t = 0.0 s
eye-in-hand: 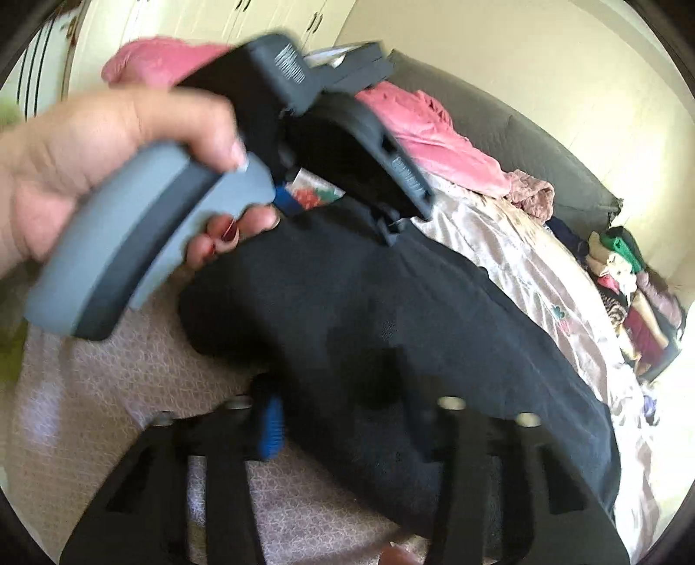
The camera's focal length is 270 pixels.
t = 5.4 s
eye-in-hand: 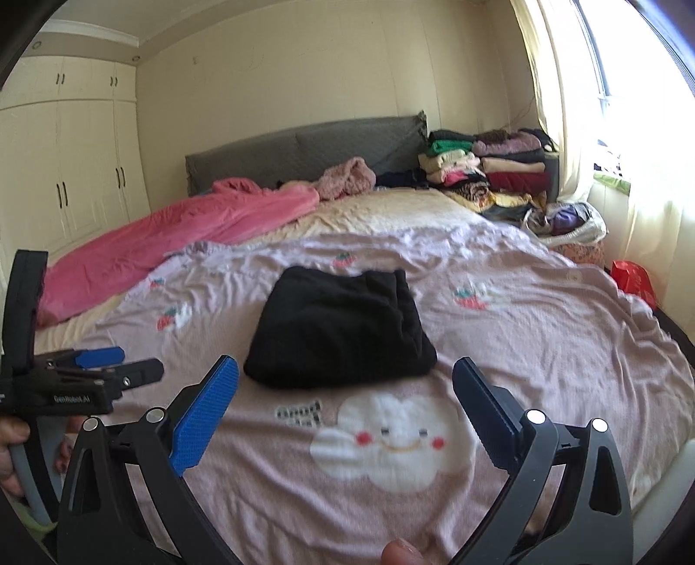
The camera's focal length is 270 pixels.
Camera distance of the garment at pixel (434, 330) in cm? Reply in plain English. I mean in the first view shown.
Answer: Approximately 14.2 centimeters.
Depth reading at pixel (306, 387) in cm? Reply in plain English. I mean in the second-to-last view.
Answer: The camera is 9.6 centimeters from pixel (306, 387).
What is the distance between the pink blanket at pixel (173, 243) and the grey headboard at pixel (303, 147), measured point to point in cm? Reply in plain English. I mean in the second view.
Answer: I'd say 151.0 centimeters.
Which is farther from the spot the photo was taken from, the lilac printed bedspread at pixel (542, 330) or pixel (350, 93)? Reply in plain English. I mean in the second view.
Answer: My answer is pixel (350, 93).
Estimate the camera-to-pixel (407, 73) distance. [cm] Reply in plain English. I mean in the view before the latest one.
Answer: Looks like 157.1 centimeters.
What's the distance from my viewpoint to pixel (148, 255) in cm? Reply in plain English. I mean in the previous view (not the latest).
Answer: 7.8 centimeters or so.
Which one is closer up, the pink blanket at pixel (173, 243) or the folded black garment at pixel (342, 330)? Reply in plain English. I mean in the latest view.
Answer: That would be the folded black garment.
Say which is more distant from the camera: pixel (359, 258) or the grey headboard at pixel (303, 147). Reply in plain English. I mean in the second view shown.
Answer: The grey headboard at pixel (303, 147) is farther.
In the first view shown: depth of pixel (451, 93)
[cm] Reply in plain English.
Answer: 149.6 centimeters, roughly.
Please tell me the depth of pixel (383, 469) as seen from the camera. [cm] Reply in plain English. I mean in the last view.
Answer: Its depth is about 18.0 centimeters.
